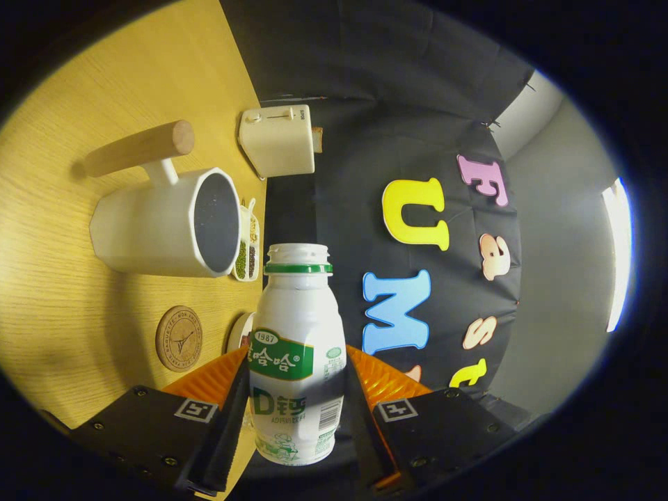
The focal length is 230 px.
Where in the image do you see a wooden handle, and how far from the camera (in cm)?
[140, 147], 7.2 cm

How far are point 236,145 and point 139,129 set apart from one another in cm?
33.2

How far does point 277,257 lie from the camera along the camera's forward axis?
11.2cm

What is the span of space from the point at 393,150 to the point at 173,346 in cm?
95.3

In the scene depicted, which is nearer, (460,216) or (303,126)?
(303,126)

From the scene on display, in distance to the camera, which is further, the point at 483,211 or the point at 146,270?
the point at 483,211

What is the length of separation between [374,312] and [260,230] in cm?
50.7

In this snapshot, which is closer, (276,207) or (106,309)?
(106,309)

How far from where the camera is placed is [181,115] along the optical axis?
0.20 metres

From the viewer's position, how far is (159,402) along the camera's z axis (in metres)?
0.05

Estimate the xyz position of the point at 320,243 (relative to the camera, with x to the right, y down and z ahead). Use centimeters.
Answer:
(-4.5, -2.9, 77.6)

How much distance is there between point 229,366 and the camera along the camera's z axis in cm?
10.1

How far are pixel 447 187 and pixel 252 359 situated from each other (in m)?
0.97

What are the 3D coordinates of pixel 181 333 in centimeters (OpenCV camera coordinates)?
(-16.6, 10.6, 19.5)

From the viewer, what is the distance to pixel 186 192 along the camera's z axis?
0.322ft

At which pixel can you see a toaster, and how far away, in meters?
(277, 139), 0.413 meters

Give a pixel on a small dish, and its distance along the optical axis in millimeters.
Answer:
(247, 243), 444 millimeters

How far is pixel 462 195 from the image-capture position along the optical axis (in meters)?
0.84

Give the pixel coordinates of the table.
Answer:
[58, 278]

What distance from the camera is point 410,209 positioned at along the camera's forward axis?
812 millimetres

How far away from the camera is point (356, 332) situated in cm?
77.7
